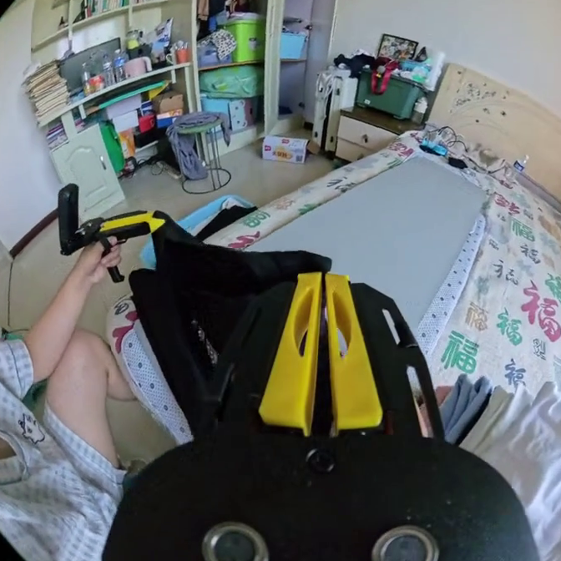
Length of the straight line joining the point at x=403, y=81 and the point at x=451, y=210? [cm] No need to be exact. 135
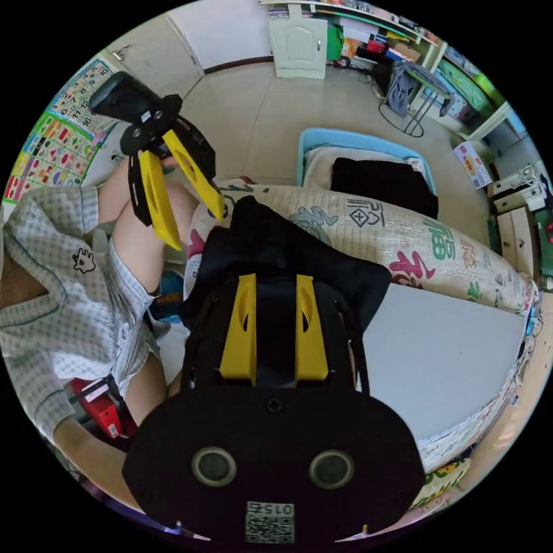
Length of the straight line joining the point at x=386, y=344 and the point at x=236, y=185? [cm] No need to be exact. 44
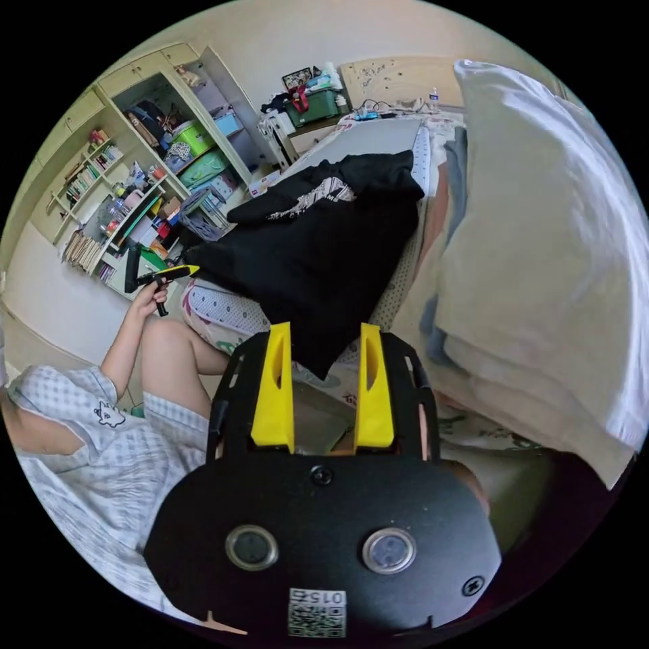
Length of the straight line joining the point at x=357, y=208 and the point at x=407, y=241? [cm] No need to be exact. 15
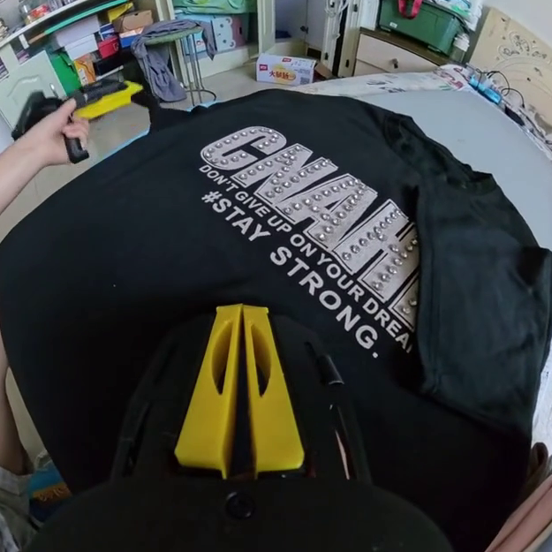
Length of the straight line joining the point at x=170, y=189 and the point at x=359, y=223? [cm] No need to be exact. 21
